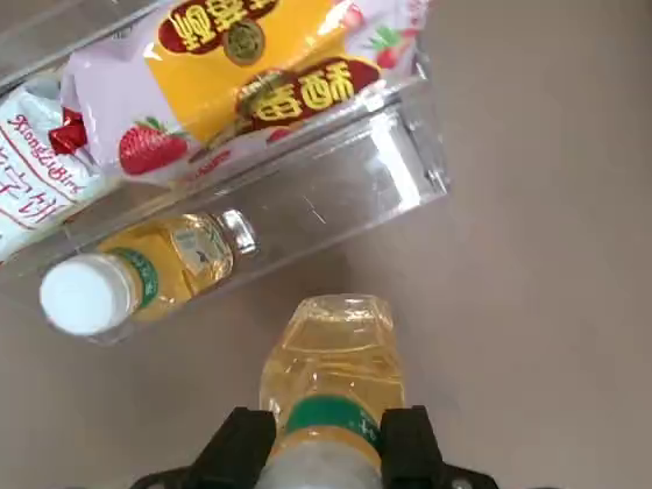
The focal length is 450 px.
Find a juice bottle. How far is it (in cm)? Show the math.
Location: (156, 264)
Endpoints: (126, 230), (167, 312)
Size in the image = √((167 − 126)² + (312 − 230)²) = 92 px
True size ≈ 5.7 cm
Distance from the camera = focal length × true size / size in the image = 450 × 5.7 / 92 = 27.9 cm
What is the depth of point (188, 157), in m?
0.22
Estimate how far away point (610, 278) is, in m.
0.39
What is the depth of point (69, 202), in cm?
21.9
